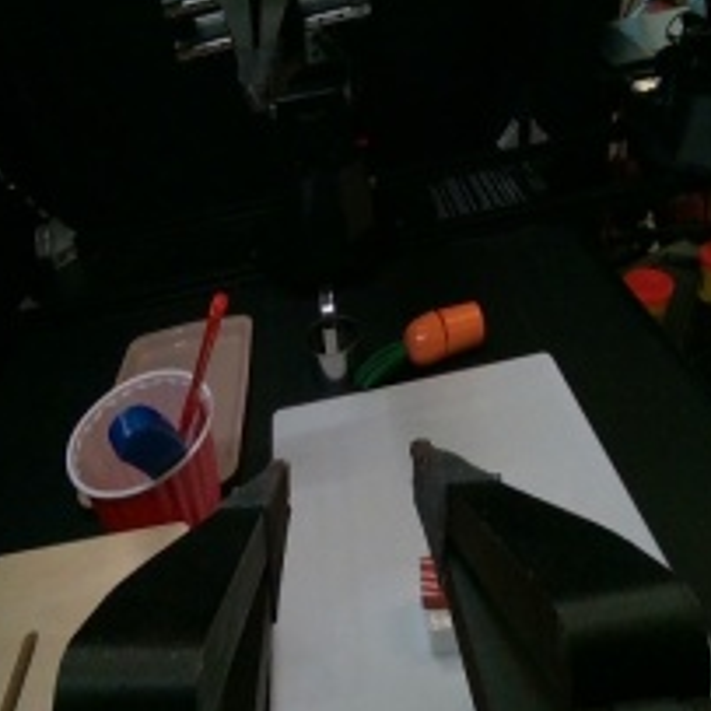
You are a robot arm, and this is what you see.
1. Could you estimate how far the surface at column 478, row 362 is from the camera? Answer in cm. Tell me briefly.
The z-distance from the camera to the surface at column 478, row 362 is 54.7 centimetres.
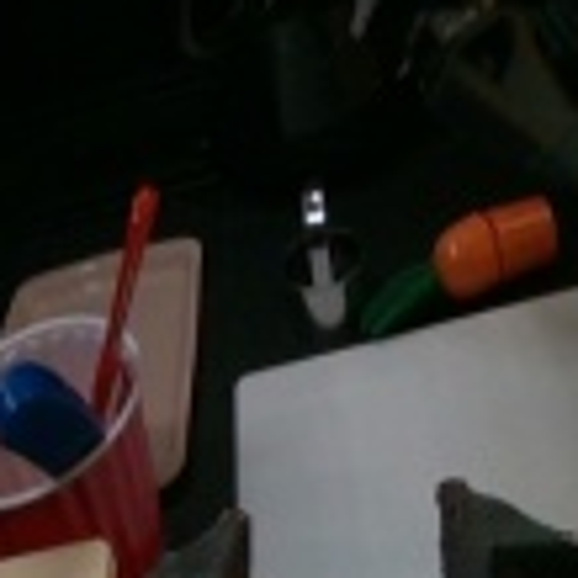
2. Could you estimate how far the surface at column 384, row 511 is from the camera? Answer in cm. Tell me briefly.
The z-distance from the camera to the surface at column 384, row 511 is 43.4 centimetres.
